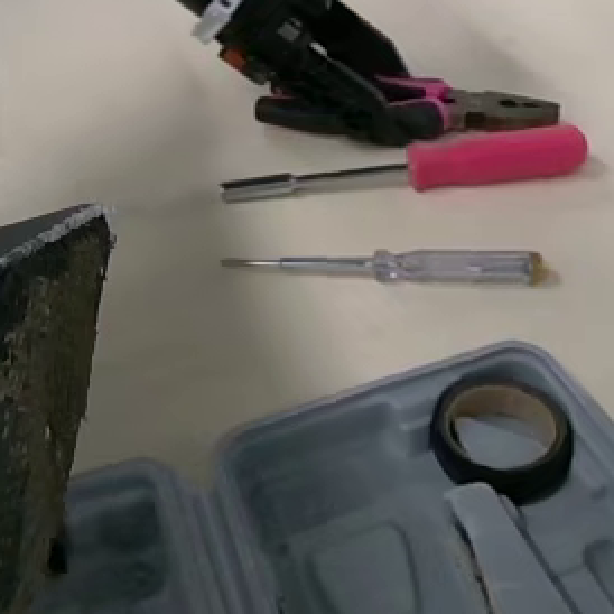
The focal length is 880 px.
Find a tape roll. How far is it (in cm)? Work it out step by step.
Position in the image: (478, 397)
Edge pixels: (432, 415), (571, 459)
Apparent size = sqrt((571 - 432)^2 + (459 - 415)^2) = 146 px
Real size: about 4.5 cm
Depth = focal length * real size / apparent size = 880 * 4.5 / 146 = 27.1 cm
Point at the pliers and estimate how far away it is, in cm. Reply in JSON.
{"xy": [429, 110], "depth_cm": 43.4}
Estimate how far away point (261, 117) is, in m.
0.456
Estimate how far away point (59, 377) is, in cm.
8.3
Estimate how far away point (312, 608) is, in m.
0.235
